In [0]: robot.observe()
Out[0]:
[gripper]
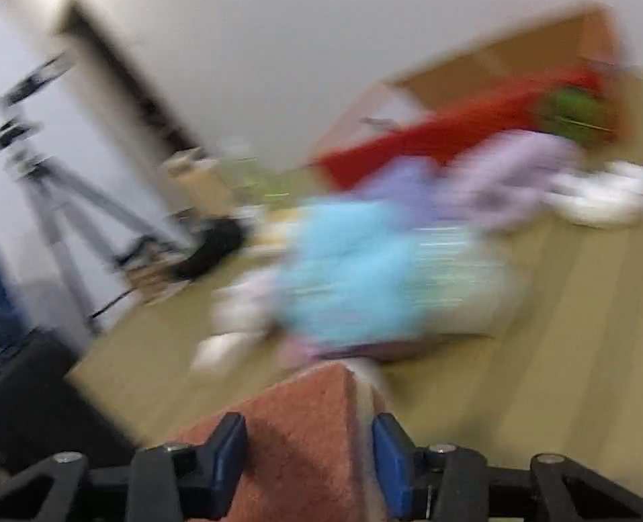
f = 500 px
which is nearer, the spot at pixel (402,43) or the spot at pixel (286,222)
The spot at pixel (286,222).
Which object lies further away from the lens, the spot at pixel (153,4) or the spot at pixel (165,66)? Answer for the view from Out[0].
Farther: the spot at pixel (165,66)
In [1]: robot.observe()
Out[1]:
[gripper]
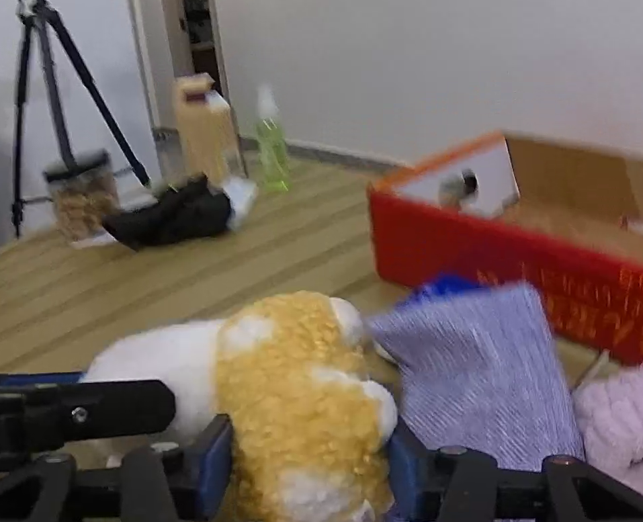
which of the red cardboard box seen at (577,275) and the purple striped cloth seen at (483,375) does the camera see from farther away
The red cardboard box is further.
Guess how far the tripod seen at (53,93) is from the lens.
Around 89 cm.
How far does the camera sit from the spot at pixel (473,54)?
Estimated at 158 cm.
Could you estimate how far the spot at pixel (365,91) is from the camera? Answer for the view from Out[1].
Roughly 208 cm from the viewpoint.
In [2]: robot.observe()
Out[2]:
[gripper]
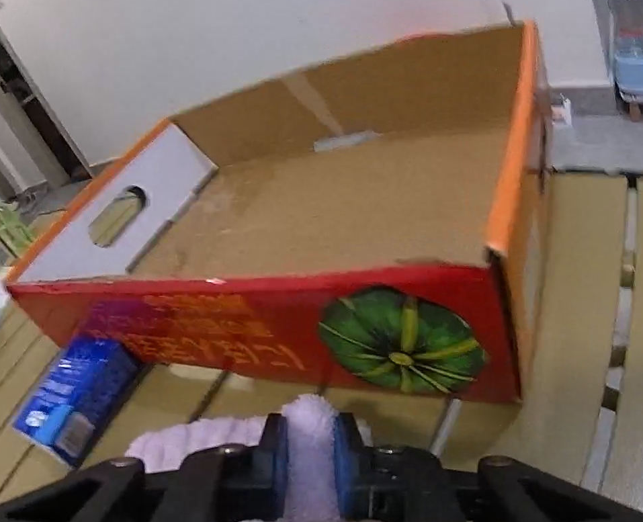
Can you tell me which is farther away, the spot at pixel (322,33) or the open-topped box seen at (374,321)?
The spot at pixel (322,33) is more distant.
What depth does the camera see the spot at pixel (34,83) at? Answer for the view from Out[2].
260 cm from the camera.
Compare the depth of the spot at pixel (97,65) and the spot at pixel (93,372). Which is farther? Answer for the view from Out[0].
The more distant is the spot at pixel (97,65).
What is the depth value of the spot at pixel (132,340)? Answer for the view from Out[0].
Roughly 67 cm from the viewpoint.
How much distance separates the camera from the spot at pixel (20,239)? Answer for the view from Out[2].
Roughly 53 cm.
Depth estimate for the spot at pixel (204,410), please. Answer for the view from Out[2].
Its depth is about 23 cm.
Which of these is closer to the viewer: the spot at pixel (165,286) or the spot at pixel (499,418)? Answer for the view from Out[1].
Closer: the spot at pixel (499,418)
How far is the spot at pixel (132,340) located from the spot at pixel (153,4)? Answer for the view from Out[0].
I'd say 252 cm.
